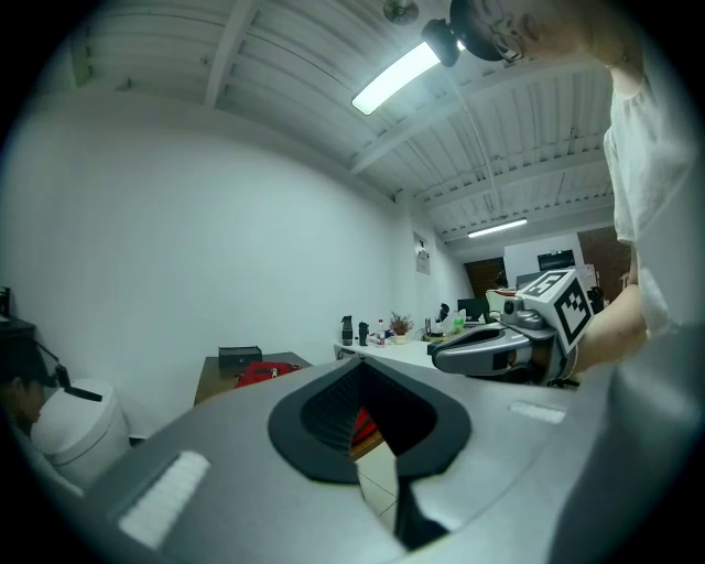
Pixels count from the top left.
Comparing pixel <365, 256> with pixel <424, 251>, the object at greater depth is pixel <424, 251>.
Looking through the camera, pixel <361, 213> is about 1.86m away.
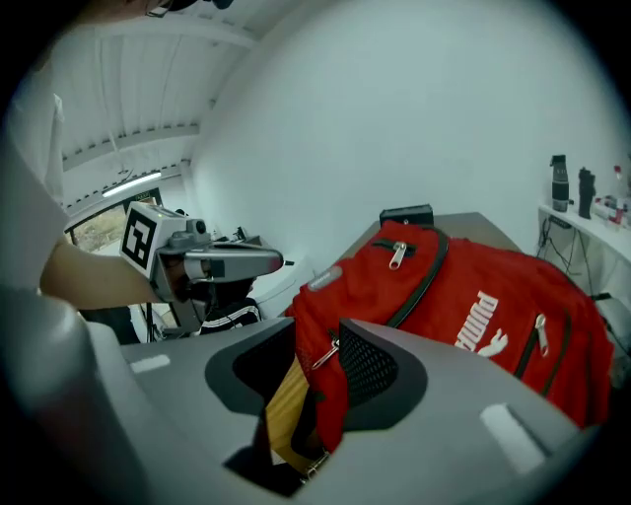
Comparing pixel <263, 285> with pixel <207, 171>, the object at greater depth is pixel <207, 171>.
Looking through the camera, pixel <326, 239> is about 1.17m away.
